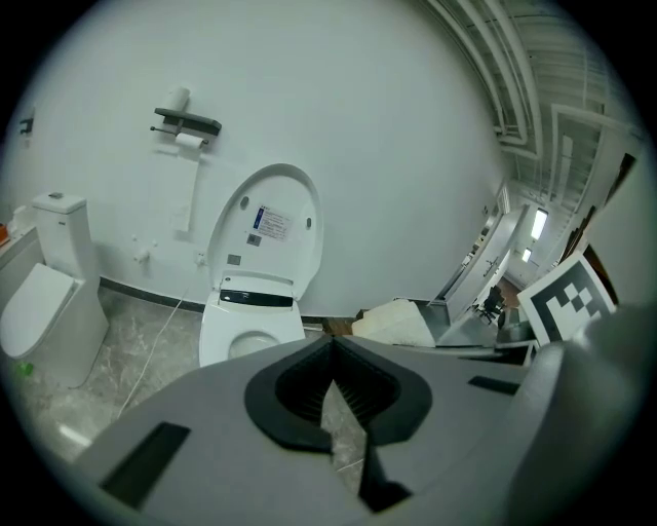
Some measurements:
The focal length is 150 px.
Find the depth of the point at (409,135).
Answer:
69.1 centimetres.
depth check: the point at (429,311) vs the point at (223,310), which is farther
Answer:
The point at (429,311).
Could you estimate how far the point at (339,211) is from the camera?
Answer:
82.6 centimetres.
